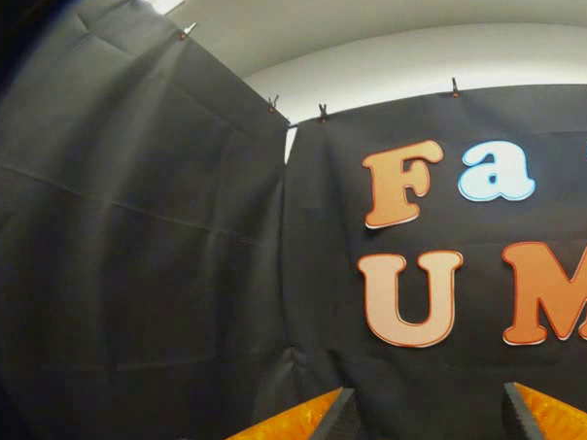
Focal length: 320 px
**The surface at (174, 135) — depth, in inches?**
Approx. 28.4 inches.

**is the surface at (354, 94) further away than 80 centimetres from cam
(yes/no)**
Yes.

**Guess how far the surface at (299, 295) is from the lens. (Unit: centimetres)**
Approx. 90.0 centimetres.

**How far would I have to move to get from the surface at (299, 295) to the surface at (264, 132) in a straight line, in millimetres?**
Approx. 600 millimetres.

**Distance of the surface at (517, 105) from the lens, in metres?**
Approx. 0.638 metres.

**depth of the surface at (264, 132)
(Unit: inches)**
Approx. 40.0 inches.

